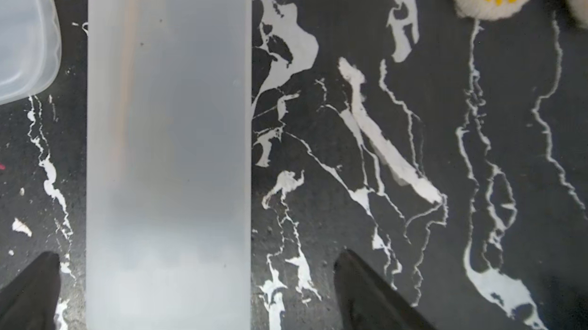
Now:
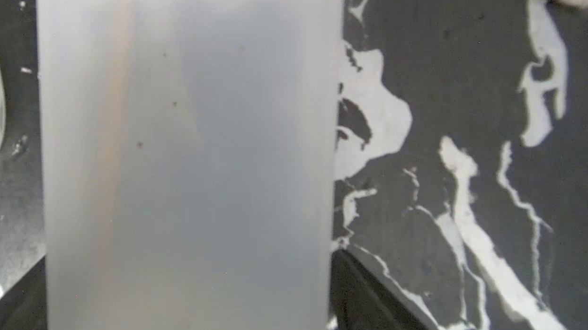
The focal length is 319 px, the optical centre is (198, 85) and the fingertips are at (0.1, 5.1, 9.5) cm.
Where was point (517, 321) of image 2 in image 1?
[403, 186]
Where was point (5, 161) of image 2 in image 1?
[60, 82]
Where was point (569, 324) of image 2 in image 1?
[440, 187]
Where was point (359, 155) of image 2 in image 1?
[286, 71]
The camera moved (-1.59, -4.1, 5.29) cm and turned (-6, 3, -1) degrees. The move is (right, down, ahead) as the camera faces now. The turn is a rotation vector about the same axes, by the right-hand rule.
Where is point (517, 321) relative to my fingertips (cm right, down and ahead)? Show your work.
In image 1: (403, 186)
Lens distortion: small
Without the rotation = (403, 186) rotated by (6, -3, 1) degrees = (374, 151)
Disparity in y = 151 - 321 = -170 px
Pixels from centre = 151 - 85 = 66 px
Depth = (focal length * move down - pixels from centre * move ahead) / disparity = (319 * (-4.1) - 66 * 5.29) / (-170) = (-1307.9 - 349.14) / (-170) = -1657.04 / (-170) = 9.7 cm
Right of the camera ≈ 9.7 cm
Down from the camera ≈ 6.8 cm
Offset = (right, down, depth) - fingertips = (9.7, 6.8, 9.7) - (0.1, 5.1, 9.5) = (9.6, 1.7, 0.2) cm
Between the fingers? no
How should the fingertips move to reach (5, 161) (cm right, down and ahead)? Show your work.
In image 1: (60, 82)
Lens distortion: small
Without the rotation = (60, 82) rotated by (6, -3, 1) degrees = (39, 45)
Disparity in y = 45 - 161 = -116 px
Pixels from centre = 45 - 85 = -40 px
Depth = (focal length * move down - pixels from centre * move ahead) / disparity = (319 * (-4.1) - (-40) * 5.29) / (-116) = (-1307.9 - (-211.6)) / (-116) = -1096.3 / (-116) = 9.5 cm
Right of the camera ≈ -5.7 cm
Down from the camera ≈ 2.1 cm
Offset = (right, down, depth) - fingertips = (-5.7, 2.1, 9.5) - (0.1, 5.1, 9.5) = (-5.8, -3.0, 0.0) cm
Between the fingers? no
